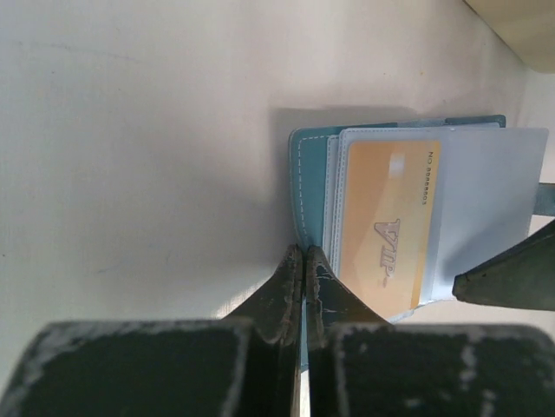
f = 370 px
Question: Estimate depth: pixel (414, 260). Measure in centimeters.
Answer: About 17.7 centimeters.

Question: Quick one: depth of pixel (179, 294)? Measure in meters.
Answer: Somewhere near 0.130 meters.

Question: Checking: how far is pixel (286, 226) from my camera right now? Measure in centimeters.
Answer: Pixel (286, 226) sits about 14.9 centimeters away.

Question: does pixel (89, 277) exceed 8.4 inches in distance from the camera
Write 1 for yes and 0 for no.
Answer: 0

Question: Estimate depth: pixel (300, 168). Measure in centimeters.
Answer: The camera is 13.8 centimeters from pixel (300, 168).

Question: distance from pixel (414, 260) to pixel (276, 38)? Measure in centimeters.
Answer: Approximately 11.8 centimeters.

